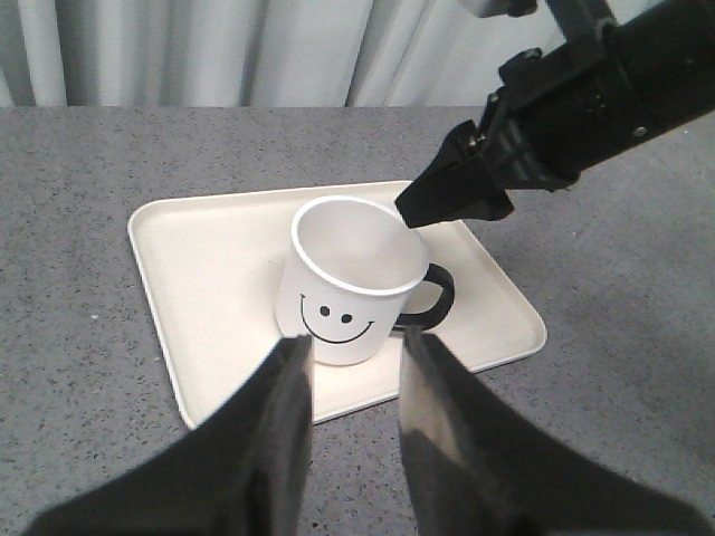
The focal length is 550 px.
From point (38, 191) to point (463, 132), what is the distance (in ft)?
1.09

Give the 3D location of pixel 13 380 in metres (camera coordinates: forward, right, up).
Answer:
(0.313, -0.195, -0.078)

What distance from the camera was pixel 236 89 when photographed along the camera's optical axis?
0.59 meters

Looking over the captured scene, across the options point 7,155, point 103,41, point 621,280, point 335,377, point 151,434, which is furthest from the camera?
point 621,280

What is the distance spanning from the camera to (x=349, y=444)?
1.123 ft

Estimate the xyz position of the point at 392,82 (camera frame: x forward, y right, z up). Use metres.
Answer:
(0.693, 0.043, 0.204)

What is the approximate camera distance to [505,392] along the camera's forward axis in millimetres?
413

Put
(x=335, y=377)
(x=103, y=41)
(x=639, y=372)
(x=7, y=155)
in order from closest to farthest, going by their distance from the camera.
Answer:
(x=335, y=377), (x=7, y=155), (x=639, y=372), (x=103, y=41)

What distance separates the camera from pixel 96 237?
1.330ft

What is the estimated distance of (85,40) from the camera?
502 mm

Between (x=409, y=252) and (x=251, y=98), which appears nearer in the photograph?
(x=409, y=252)

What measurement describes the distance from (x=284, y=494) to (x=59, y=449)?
0.869 feet

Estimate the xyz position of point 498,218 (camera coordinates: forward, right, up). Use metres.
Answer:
(0.284, 0.073, 0.013)

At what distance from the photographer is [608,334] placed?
0.50m

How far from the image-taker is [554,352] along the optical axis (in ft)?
1.51

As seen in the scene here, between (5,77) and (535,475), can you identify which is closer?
(535,475)

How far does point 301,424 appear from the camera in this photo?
10.0cm

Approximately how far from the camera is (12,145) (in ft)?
1.48

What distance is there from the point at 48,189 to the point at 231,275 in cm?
15.9

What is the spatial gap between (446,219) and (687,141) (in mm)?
814

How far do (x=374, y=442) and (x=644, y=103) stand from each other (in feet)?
0.80

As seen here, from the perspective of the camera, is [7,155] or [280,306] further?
[7,155]

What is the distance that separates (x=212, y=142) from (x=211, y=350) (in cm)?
24.8
